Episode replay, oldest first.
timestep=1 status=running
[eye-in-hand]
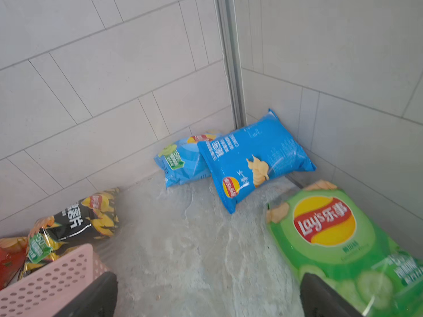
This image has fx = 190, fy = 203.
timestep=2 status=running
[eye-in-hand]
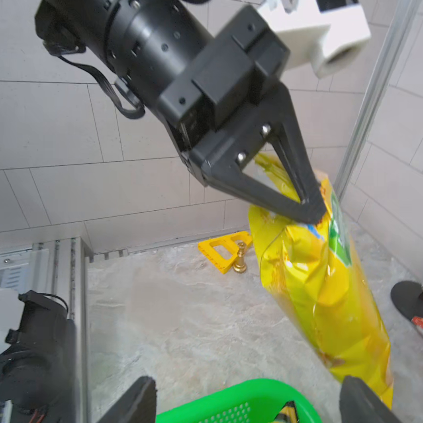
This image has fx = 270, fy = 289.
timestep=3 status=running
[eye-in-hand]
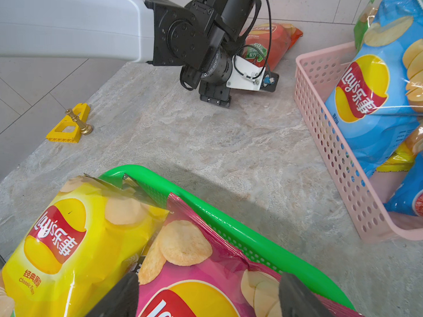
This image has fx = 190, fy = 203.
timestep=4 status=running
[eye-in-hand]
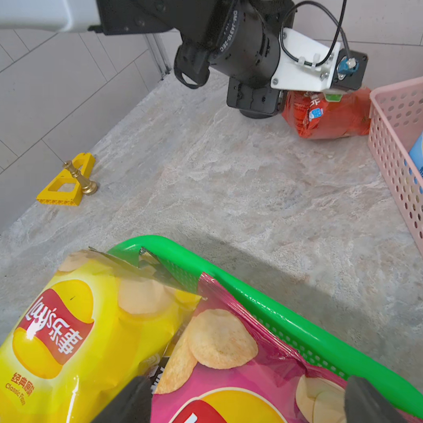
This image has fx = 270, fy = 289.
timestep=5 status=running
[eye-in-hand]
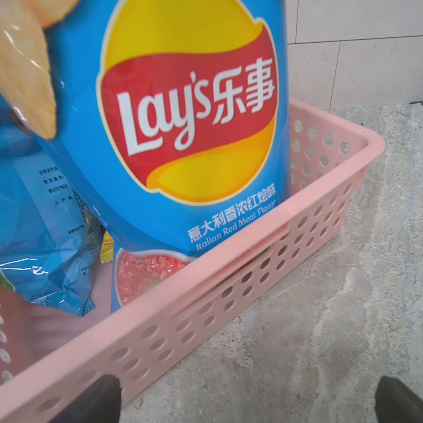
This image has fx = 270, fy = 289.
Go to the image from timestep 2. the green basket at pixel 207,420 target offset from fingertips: left by 0.05 m, down by 0.23 m and forward by 0.13 m
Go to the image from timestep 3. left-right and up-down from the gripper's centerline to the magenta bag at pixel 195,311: left by 0.01 m and down by 0.08 m
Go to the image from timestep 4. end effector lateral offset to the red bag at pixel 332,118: right by 0.13 m
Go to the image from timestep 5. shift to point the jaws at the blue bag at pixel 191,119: left by 0.02 m and up by 0.08 m
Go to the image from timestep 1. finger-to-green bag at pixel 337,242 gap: 0.23 m
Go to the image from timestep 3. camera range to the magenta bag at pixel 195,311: 0.16 m
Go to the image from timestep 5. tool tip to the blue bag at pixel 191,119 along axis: 0.06 m
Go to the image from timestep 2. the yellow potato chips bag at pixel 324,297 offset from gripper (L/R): right by 0.05 m
